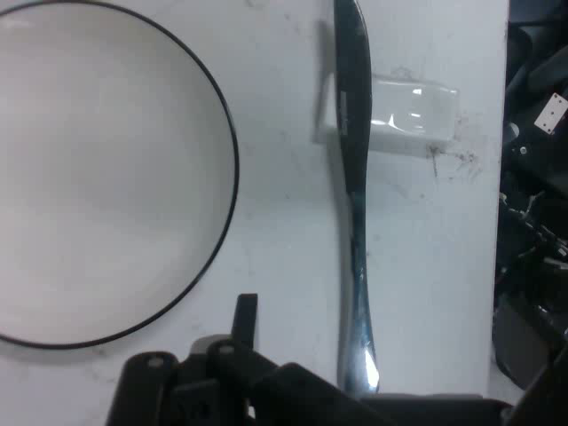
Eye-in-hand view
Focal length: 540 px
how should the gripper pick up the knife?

By the handle, away from the blade.

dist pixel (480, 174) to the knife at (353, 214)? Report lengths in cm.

7.3 centimeters

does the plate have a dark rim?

Yes, it has a thin dark rim.

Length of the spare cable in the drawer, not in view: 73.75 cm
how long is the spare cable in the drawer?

73.75 cm

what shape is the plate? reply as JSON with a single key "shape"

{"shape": "round"}

